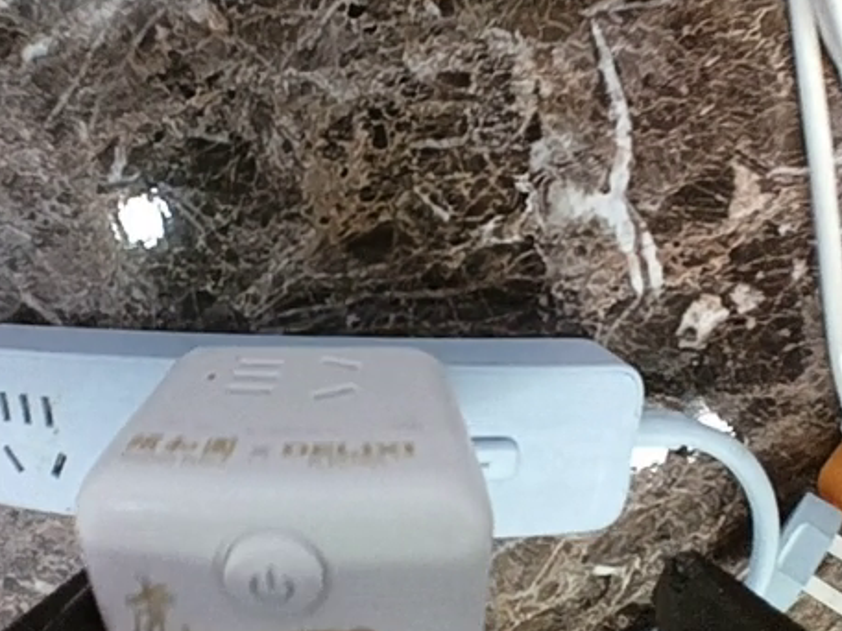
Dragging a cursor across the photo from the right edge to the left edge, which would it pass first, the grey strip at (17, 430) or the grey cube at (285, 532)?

The grey cube.

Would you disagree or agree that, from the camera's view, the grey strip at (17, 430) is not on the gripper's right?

Agree.

